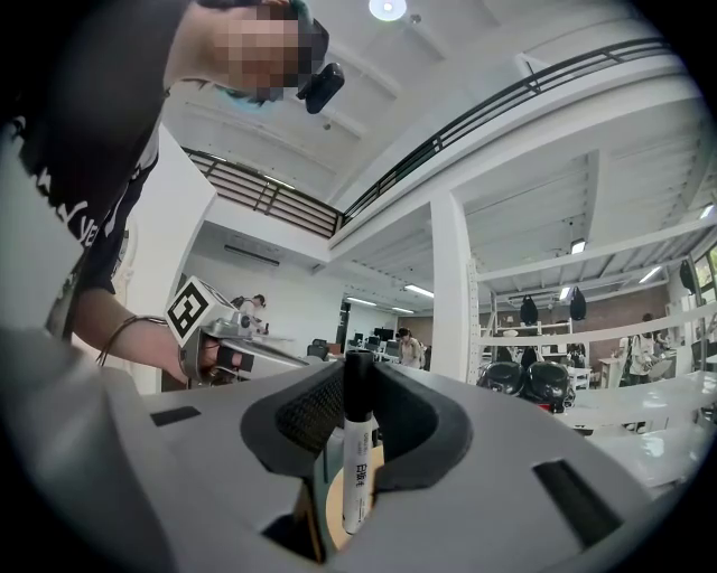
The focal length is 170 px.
Locate a black cap and estimate the distance from the camera (m). -> (357,387), 0.10 m
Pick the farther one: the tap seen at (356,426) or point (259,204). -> I don't see a tap.
